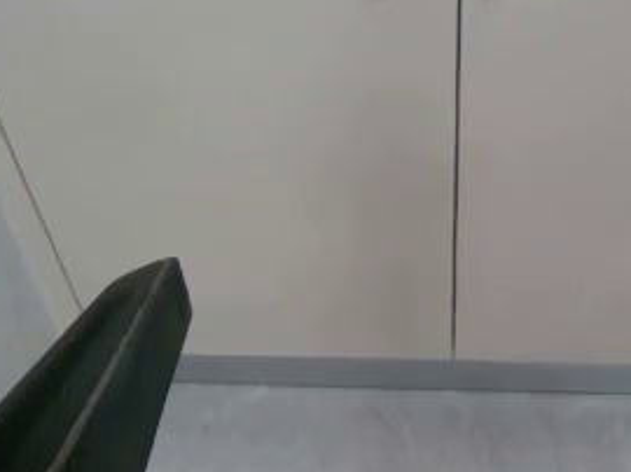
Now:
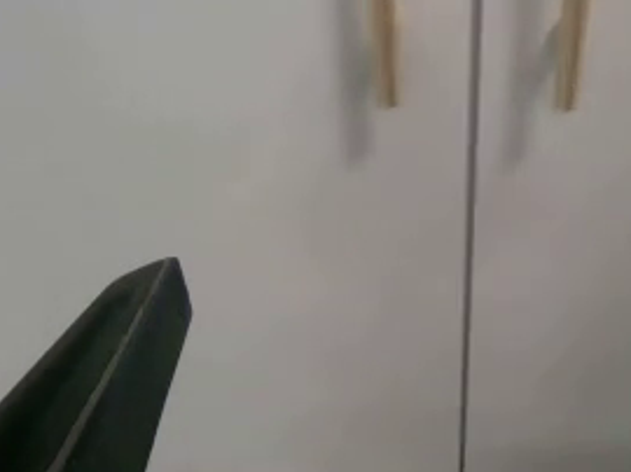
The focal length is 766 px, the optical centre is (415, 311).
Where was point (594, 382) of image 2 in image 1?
[550, 179]
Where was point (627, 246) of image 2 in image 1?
[567, 55]
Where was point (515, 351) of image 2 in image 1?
[491, 151]
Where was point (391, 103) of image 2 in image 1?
out of view
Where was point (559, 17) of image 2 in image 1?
out of view
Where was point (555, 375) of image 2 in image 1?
[521, 173]
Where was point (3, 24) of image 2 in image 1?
out of view
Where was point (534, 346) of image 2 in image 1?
[504, 146]
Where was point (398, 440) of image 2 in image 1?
[403, 241]
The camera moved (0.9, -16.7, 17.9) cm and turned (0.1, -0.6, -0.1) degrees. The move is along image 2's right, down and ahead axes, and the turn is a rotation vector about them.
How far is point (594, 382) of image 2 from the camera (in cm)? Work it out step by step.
In image 1: (550, 179)
Lens distortion: small
With the camera's turn undone = (550, 179) rotated by (-0.1, 0.6, 0.1) degrees = (558, 180)
Disparity in y = 180 − 382 = -202 px
Pixels from centre = 180 − 311 = -131 px
Depth = (focal length × move down − pixels from centre × move ahead) ÷ disparity = (766 × (-16.7) − (-131) × 17.9) ÷ (-202) = (-12792.2 − (-2344.9)) ÷ (-202) = -10447.3 ÷ (-202) = 51.7 cm
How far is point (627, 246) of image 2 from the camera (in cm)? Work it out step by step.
In image 1: (567, 55)
Lens distortion: small
With the camera's turn undone = (567, 55) rotated by (-0.1, 0.6, 0.1) degrees = (576, 56)
Disparity in y = 56 − 246 = -190 px
Pixels from centre = 56 − 311 = -255 px
Depth = (focal length × move down − pixels from centre × move ahead) ÷ disparity = (766 × (-16.7) − (-255) × 17.9) ÷ (-190) = (-12792.2 − (-4564.5)) ÷ (-190) = -8227.7 ÷ (-190) = 43.3 cm
